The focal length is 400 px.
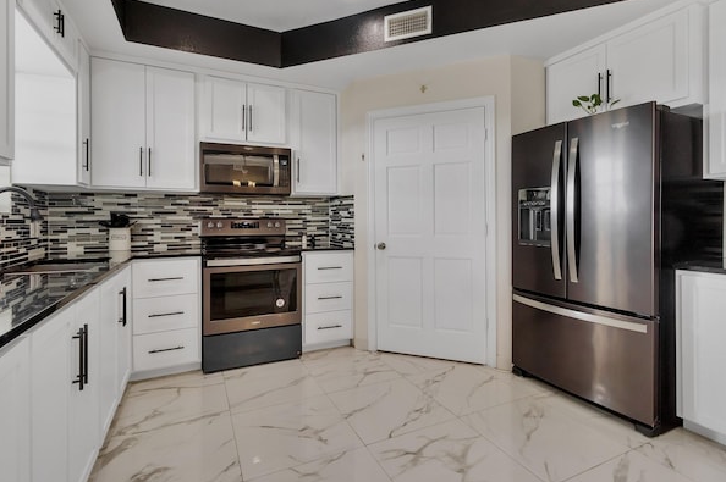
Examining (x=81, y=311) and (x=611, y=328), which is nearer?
(x=81, y=311)

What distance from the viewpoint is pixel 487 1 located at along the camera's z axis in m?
2.50

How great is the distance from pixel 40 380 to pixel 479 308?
265 centimetres

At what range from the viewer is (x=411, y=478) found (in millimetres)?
1772

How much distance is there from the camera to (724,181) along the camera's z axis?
237cm

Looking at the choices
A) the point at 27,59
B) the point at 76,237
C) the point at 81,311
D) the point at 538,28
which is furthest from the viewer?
the point at 76,237

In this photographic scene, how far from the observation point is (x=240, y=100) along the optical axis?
3.24 meters

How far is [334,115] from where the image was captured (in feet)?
11.9

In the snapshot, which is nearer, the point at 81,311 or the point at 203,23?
the point at 81,311

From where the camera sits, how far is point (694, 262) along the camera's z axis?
218 cm

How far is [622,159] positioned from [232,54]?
2633mm

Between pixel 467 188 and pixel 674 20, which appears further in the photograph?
pixel 467 188

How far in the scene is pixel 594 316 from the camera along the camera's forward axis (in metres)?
2.33

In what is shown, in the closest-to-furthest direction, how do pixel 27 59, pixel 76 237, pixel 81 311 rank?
pixel 81 311 → pixel 27 59 → pixel 76 237

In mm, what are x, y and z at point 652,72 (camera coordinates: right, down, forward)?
(1705, -996, 2401)

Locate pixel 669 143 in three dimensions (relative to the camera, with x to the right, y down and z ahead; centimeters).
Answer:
(159, -51, 212)

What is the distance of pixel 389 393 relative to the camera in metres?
2.63

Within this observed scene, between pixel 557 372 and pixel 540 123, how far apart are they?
179 centimetres

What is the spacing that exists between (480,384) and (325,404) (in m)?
1.07

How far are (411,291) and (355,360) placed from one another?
0.72 m

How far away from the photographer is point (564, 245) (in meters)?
2.46

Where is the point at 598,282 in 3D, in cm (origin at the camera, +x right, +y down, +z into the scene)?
(133, 23, 231)

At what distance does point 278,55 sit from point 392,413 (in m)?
2.67
